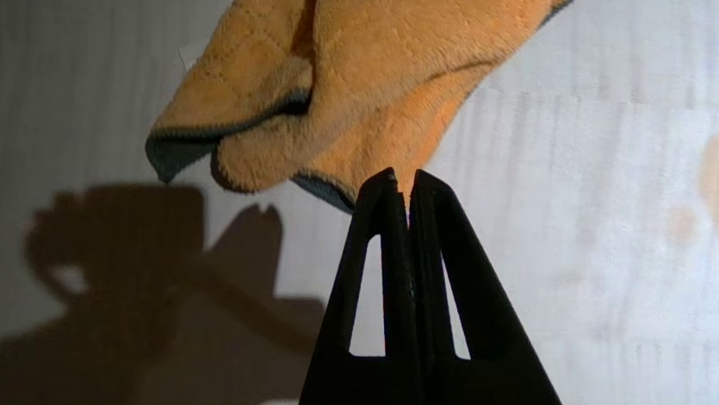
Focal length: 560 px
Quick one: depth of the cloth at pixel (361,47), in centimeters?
The depth is 22.1 centimetres.

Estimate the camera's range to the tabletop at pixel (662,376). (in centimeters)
Somewhere near 32.6 centimetres.

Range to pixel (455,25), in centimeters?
Somewhere near 23.3 centimetres.

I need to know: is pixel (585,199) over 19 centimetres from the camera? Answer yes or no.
yes

